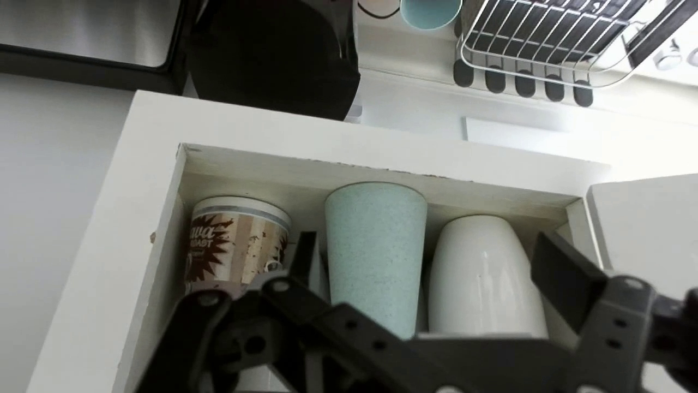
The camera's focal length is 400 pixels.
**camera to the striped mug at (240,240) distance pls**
32.8 cm

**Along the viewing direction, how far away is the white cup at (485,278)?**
32.2 cm

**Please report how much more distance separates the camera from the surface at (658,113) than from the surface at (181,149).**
56.2 cm

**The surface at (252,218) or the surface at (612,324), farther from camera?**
the surface at (252,218)

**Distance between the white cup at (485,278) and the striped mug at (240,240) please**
20.2 cm

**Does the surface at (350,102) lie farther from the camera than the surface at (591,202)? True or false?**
true

